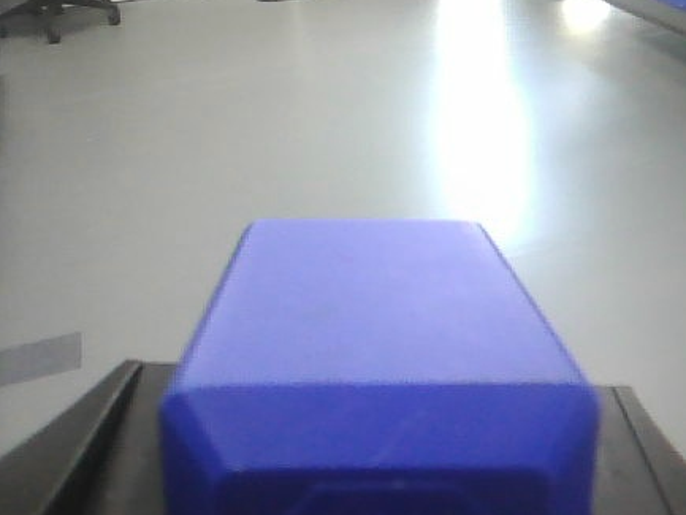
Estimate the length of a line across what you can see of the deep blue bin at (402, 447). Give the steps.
Physical size ≈ 4.2 cm
Edges: (162, 447), (594, 447)
Size in the image = 594 - 162 = 432 px
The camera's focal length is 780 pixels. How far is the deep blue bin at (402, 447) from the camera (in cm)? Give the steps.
Depth = focal length · physical size / size in the image = 780 · 4.2 / 432 = 7.6 cm
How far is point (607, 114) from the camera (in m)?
2.58
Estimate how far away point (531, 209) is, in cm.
211.4
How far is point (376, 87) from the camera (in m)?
2.96
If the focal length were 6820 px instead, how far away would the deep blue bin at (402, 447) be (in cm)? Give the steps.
Depth = focal length · physical size / size in the image = 6820 · 4.2 / 432 = 66.3 cm
